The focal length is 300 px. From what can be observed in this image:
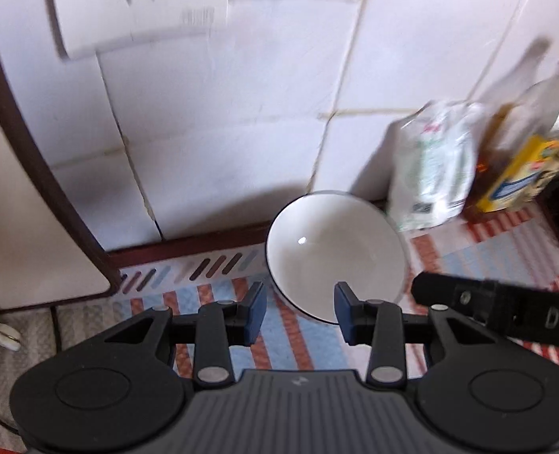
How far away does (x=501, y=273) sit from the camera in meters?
0.299

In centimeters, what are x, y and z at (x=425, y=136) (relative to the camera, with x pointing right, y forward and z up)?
(12.9, 23.2, 8.0)

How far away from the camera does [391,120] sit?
0.229m

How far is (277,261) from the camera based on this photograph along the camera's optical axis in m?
0.224

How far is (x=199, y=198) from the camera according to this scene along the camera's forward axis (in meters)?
0.247

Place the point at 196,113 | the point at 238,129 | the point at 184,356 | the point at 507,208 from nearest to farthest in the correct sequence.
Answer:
the point at 196,113, the point at 238,129, the point at 184,356, the point at 507,208

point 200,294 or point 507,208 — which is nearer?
point 200,294

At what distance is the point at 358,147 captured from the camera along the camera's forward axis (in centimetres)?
24.8

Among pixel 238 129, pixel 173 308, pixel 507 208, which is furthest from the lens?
pixel 507 208

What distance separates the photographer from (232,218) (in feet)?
0.934

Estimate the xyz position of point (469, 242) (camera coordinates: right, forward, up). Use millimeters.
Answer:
(236, 317, -21)

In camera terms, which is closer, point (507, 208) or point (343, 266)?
point (343, 266)

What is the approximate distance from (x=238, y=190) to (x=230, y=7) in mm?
157

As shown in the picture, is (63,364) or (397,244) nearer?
(63,364)

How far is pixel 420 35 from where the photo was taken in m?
0.156

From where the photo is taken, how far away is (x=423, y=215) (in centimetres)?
27.7

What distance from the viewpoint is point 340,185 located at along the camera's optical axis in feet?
0.958

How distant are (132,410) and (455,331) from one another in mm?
92

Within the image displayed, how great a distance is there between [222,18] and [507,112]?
1.028ft

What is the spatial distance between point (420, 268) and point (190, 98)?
27.1cm

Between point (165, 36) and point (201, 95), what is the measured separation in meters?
0.047

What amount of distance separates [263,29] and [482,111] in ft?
0.797

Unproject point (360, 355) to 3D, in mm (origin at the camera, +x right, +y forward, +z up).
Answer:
(71, 240, -115)
